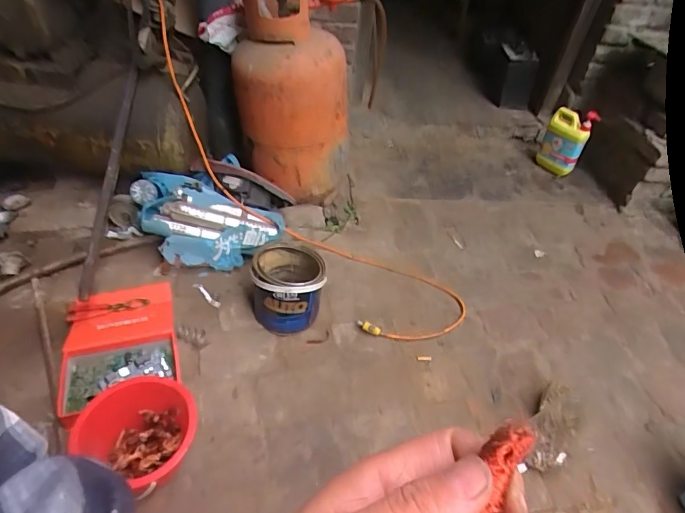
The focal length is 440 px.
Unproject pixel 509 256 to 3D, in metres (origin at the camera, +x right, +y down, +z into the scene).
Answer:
(0.477, -0.001, 1.250)

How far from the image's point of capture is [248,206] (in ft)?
3.894

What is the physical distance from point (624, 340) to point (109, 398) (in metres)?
1.114

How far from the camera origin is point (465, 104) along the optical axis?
182.9cm

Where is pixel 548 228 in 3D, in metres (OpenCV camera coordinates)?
(0.620, -0.084, 1.323)

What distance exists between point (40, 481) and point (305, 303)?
27.42 inches

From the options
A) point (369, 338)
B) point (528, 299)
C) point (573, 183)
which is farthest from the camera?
point (573, 183)

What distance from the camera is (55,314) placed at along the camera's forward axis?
0.995 metres

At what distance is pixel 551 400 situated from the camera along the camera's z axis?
33.80 inches

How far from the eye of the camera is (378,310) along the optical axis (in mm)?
1076

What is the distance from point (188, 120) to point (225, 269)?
0.414m

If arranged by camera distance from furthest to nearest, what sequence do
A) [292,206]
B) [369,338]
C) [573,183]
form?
[573,183]
[292,206]
[369,338]

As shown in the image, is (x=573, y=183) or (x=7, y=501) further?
(x=573, y=183)

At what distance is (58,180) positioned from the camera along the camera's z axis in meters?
1.286

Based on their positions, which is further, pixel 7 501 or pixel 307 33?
pixel 307 33

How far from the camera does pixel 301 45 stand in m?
1.052

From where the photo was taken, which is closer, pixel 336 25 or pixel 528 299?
pixel 528 299

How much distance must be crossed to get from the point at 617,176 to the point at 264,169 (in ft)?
3.690

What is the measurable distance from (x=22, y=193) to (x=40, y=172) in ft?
0.417

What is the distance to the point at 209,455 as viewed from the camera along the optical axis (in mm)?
811

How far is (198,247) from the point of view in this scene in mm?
1101

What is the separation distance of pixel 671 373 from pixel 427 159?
940mm

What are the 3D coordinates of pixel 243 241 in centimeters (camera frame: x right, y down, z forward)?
(-25.4, -4.0, 112.7)
